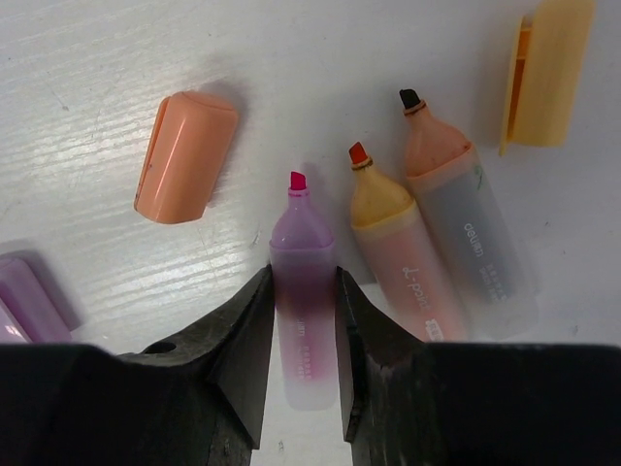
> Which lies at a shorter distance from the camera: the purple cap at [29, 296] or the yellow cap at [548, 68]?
the yellow cap
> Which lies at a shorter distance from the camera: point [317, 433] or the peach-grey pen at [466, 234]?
the peach-grey pen at [466, 234]
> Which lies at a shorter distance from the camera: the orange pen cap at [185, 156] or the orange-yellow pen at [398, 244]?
the orange pen cap
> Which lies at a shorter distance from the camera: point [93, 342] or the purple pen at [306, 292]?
the purple pen at [306, 292]
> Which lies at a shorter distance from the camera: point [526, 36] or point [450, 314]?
point [526, 36]
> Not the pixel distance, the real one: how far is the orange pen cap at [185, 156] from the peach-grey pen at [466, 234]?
~3.7 inches
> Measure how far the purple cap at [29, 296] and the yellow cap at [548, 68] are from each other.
~7.5 inches
